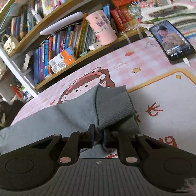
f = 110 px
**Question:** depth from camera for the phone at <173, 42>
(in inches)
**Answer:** 8.0 inches.

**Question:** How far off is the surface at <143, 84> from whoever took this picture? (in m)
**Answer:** 0.211 metres.

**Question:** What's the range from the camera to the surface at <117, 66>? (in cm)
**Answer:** 33.3 centimetres.

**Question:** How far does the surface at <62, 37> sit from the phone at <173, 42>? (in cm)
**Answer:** 51.4 centimetres.

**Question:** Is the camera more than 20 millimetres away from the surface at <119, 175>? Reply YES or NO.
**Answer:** YES.

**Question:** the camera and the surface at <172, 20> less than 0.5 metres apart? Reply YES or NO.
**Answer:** YES.

